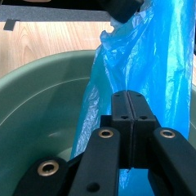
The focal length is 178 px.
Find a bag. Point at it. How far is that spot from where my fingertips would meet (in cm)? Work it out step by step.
Where the fingertips would meet: pixel (122, 108), depth ≈ 11.2 cm
Bag: pixel (156, 53), depth ≈ 13.2 cm
Forward = object depth - fingertip depth = 13.2 - 11.2 = 2.0 cm
Right of the fingertips ≈ 2.7 cm
Down from the fingertips ≈ -3.9 cm
Distance = √(forward² + right² + down²) = √(2.0² + 2.7² + (-3.9)²) = 5.1 cm
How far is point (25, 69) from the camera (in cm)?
14.0
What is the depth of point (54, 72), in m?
0.16
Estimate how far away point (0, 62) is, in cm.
38.1
